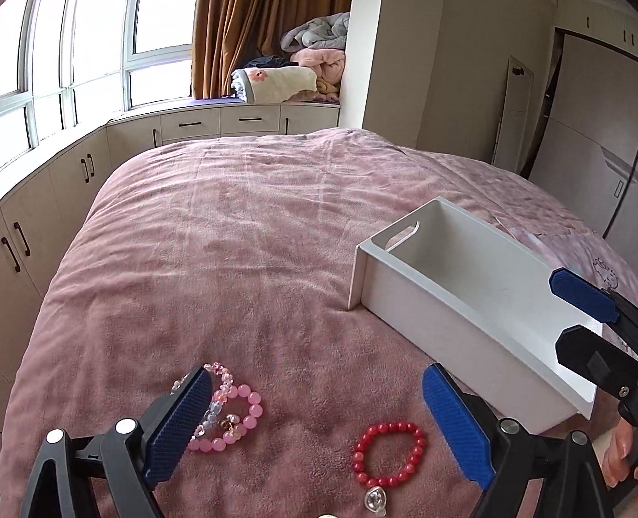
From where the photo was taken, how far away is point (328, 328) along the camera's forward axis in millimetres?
299

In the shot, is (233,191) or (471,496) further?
(233,191)

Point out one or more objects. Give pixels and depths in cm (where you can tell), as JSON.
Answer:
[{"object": "white handled box", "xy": [450, 324], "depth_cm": 24.0}, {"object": "pink bedspread", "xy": [243, 232], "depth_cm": 41.3}, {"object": "red bead bracelet", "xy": [390, 453]}]

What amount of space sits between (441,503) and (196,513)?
0.669 feet

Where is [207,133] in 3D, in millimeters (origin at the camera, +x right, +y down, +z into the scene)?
(-642, -758, 1465)

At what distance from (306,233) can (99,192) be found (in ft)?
1.921

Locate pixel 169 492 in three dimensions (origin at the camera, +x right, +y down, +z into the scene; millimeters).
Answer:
(-119, 179, 141)

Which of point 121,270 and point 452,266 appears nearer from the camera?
point 121,270

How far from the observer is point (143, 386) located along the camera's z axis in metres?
0.210

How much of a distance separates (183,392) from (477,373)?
0.269 m

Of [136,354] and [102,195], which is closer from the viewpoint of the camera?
[136,354]

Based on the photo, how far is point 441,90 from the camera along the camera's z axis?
143.3 centimetres

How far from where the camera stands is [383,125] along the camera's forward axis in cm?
142.9

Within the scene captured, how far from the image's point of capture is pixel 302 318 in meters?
0.305

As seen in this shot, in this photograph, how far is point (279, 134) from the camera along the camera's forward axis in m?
1.615

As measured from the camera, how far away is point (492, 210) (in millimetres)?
600

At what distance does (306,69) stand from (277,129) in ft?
1.407

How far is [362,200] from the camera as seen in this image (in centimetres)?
53.6
